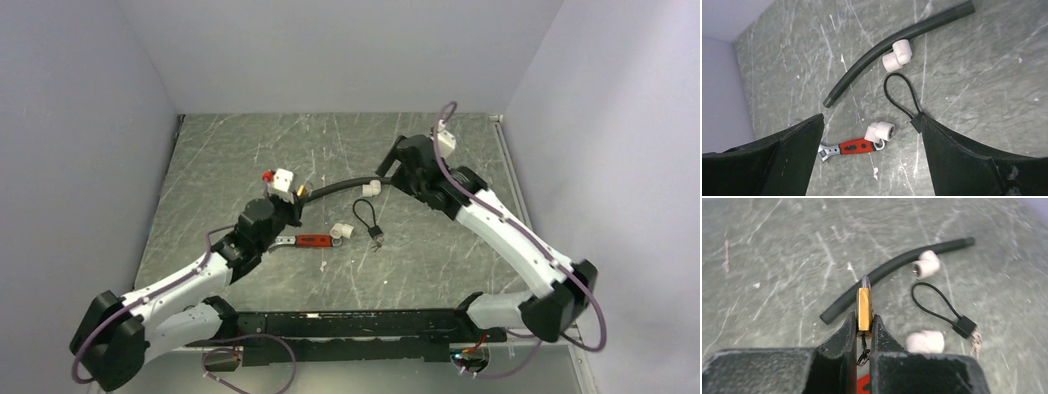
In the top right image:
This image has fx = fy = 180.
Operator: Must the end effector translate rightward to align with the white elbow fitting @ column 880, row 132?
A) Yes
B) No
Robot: A
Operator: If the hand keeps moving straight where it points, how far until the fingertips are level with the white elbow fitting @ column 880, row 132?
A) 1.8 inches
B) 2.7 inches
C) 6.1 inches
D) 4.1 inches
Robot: D
